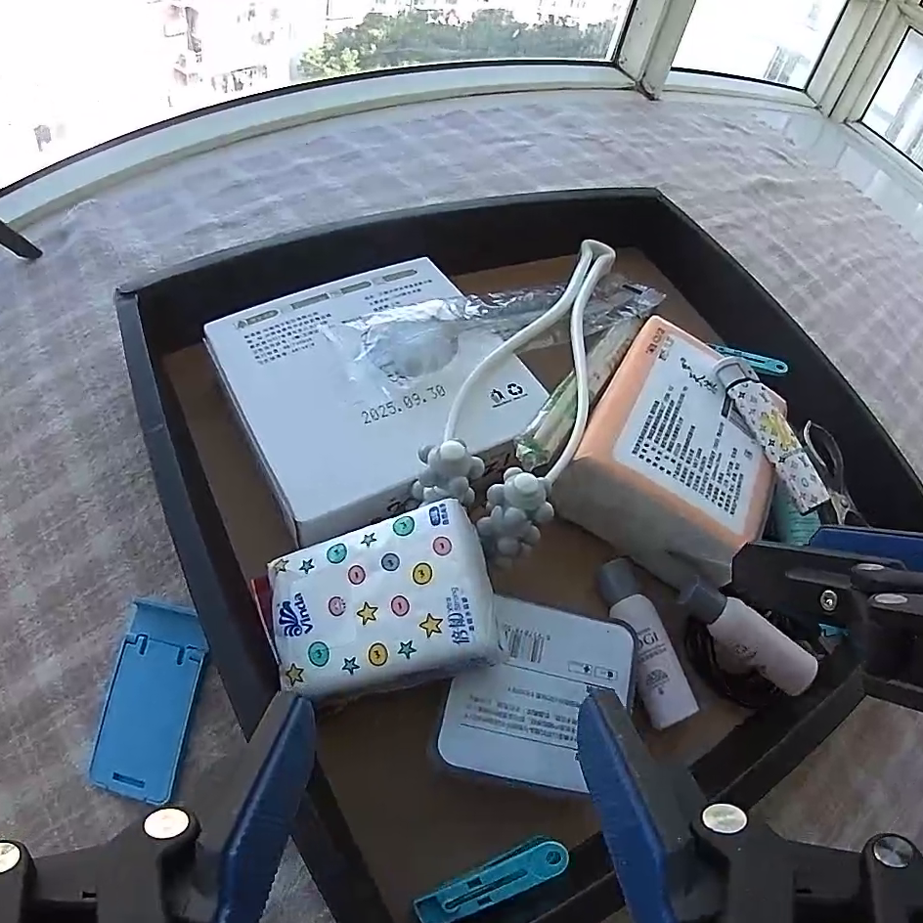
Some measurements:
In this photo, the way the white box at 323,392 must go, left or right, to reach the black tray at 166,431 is left.
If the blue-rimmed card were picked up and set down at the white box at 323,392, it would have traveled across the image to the left.
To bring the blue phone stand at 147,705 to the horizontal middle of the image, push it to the right.
